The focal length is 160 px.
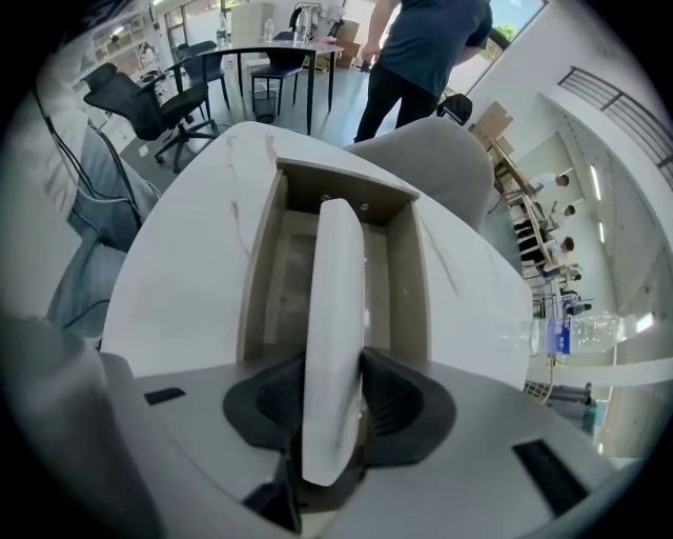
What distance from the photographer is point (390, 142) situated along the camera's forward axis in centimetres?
34.2

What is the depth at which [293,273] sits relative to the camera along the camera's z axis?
0.437 ft

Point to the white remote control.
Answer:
[337, 295]

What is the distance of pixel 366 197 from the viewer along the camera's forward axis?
0.415ft

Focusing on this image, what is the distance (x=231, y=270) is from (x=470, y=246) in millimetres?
320

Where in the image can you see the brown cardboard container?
(252,284)

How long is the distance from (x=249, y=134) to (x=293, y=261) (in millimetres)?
201

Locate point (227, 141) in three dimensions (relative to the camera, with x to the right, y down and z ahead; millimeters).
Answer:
(-149, -171, 152)

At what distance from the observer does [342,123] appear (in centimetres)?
138.2

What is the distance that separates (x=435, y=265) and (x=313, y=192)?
0.551 feet

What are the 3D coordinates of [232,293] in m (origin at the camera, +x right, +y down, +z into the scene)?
(-0.089, 0.020, 0.118)

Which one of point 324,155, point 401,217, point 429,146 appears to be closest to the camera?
point 401,217

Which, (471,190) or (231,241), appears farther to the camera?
(471,190)

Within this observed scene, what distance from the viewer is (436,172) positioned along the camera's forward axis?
33.5 cm

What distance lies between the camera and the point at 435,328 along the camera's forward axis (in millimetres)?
164

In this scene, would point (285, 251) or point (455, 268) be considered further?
point (455, 268)

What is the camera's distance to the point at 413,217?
0.432 feet

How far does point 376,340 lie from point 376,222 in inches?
4.42

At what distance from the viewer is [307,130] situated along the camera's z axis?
1.16 meters
